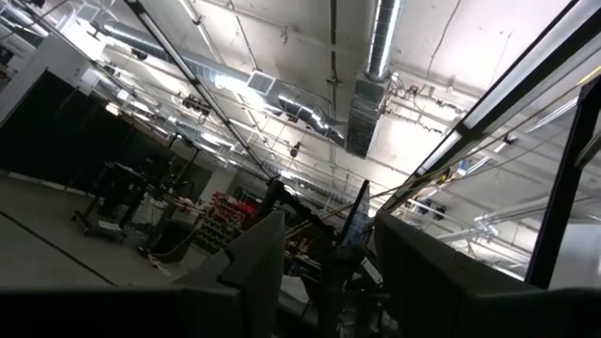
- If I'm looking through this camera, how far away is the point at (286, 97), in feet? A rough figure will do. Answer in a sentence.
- The photo places the point at (286, 97) at a depth of 10 ft.
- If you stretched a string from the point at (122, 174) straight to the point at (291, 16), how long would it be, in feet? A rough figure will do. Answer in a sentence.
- The straight-line distance between the point at (122, 174) and the point at (291, 16) is 9 ft.
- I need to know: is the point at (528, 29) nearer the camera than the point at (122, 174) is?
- Yes.
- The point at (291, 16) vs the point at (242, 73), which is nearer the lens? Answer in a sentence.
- Between the point at (242, 73) and the point at (291, 16), the nearer to the camera turns out to be the point at (291, 16).
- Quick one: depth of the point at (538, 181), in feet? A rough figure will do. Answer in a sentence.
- From where the picture was taken, the point at (538, 181) is about 10 ft away.
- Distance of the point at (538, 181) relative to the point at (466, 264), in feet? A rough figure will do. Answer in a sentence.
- The distance separating the point at (466, 264) and the point at (538, 181) is roughly 12 ft.
